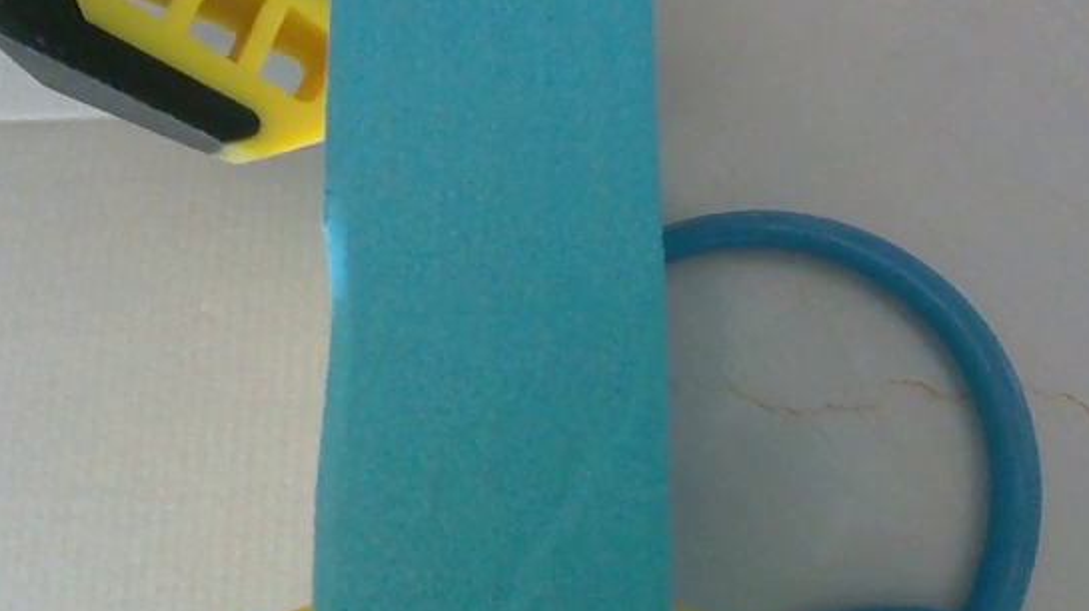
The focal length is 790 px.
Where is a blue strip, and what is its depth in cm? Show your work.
Position in the image: (494, 548)
Edge pixels: (332, 346), (664, 340)
Size in pixels = √((664 - 332)² + (346 - 340)²) = 332 px
Real size ≈ 2.4 cm
Distance from the camera = focal length × real size / size in pixels = 790 × 2.4 / 332 = 5.7 cm
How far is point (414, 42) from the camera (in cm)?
6.2
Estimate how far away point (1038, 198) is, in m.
0.17
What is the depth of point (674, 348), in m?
0.18
